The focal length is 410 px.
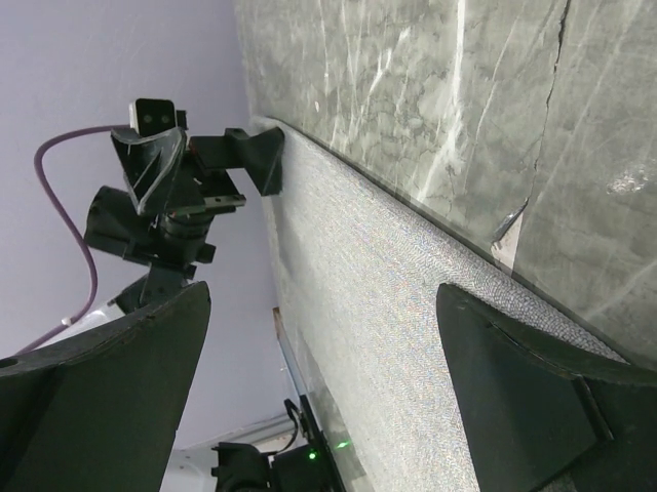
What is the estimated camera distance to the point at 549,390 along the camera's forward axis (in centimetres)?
7.2

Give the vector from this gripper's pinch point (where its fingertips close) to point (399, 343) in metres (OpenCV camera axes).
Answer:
(0.038, 0.033, 0.057)

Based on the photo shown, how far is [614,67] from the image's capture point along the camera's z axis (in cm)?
7.6

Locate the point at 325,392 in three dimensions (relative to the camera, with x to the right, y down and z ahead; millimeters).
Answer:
(-11, 167, 452)

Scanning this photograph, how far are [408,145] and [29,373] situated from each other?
13.4 cm

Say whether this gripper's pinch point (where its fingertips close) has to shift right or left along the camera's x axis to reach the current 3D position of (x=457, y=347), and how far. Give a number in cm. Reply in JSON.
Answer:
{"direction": "right", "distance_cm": 4.4}

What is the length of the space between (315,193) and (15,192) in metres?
0.470

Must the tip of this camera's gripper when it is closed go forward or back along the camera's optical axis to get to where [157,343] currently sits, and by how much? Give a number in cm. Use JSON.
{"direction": "back", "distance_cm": 4.1}

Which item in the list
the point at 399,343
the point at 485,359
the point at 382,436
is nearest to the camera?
the point at 485,359

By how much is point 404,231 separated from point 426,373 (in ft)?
0.221

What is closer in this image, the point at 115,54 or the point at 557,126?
the point at 557,126

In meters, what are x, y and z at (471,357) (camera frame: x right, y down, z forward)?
(0.039, 0.033, 0.115)

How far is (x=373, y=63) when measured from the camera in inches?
6.69

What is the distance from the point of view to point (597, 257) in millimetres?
88

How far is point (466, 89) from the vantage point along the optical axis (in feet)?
0.385

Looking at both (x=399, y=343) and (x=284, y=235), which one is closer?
(x=399, y=343)

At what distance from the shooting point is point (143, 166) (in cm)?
35.7

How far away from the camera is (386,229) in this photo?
7.41 inches

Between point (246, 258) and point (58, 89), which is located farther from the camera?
point (246, 258)

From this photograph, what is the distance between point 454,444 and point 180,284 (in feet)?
1.146

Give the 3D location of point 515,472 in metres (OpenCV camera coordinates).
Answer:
(0.039, 0.050, 0.087)

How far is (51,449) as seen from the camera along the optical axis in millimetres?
70

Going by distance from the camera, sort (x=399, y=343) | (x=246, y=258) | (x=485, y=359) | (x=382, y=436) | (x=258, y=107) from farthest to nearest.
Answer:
(x=246, y=258) > (x=258, y=107) > (x=382, y=436) > (x=399, y=343) > (x=485, y=359)

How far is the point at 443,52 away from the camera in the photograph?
12.3 cm

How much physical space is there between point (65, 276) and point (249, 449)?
14.72 inches

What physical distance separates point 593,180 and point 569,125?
1.3cm

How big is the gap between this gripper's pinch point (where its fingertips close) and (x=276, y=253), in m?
0.452
